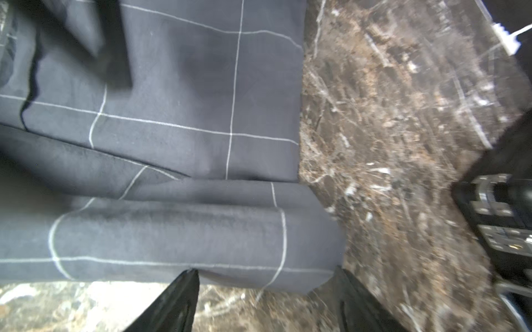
* **forward reach from the jaw tips to the fabric seen at (181, 150) (cm):** 6.6
* **the fabric seen at (181, 150) sideways correction (cm):** left by 6.2
* **Wrist image vertical direction from the gripper's centerline for the fabric seen at (181, 150):** up
